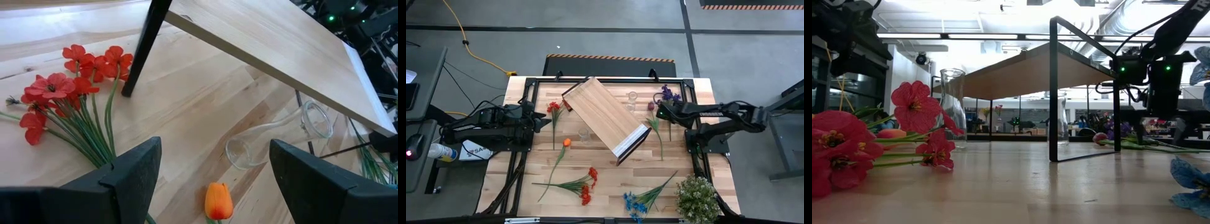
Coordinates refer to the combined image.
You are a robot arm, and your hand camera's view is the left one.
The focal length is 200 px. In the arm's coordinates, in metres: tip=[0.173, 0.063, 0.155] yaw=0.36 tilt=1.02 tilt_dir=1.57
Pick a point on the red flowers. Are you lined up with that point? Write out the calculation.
Red flowers: pixel (68, 87)
Where the gripper would land if it went straight down: (137, 198)
Error right in the picture ≈ -0.099 m
Error up in the picture ≈ 0.088 m
Picture right, in the arm's axes = (cos(yaw), sin(yaw)) = (cos(0.36), sin(0.36)) = (0.936, 0.352)
Picture up, in the arm's axes = (-sin(yaw), cos(yaw)) = (-0.352, 0.936)
Move = error right * picture right + error up * picture up = -0.099 * (0.936, 0.352) + 0.088 * (-0.352, 0.936) = (-0.124, 0.048) m
Goal = tip + move = (0.173, 0.063) + (-0.124, 0.048) = (0.049, 0.111) m
Length of the move = sqrt((-0.124)^2 + 0.048^2) = 0.133 m
Lined up (within 0.02 m)? 0.133 >= 0.02, so no
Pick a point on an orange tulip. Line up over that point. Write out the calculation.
Orange tulip: pixel (217, 200)
Where the gripper would land if it went straight down: (137, 198)
Error right in the picture ≈ 0.090 m
Error up in the picture ≈ 0.001 m
Picture right, in the arm's axes = (cos(yaw), sin(yaw)) = (cos(0.36), sin(0.36)) = (0.936, 0.352)
Picture up, in the arm's axes = (-sin(yaw), cos(yaw)) = (-0.352, 0.936)
Move = error right * picture right + error up * picture up = 0.090 * (0.936, 0.352) + 0.001 * (-0.352, 0.936) = (0.084, 0.033) m
Goal = tip + move = (0.173, 0.063) + (0.084, 0.033) = (0.257, 0.096) m
Length of the move = sqrt(0.084^2 + 0.033^2) = 0.090 m
Lined up to begin with (within 0.02 m)? 0.090 >= 0.02, so no
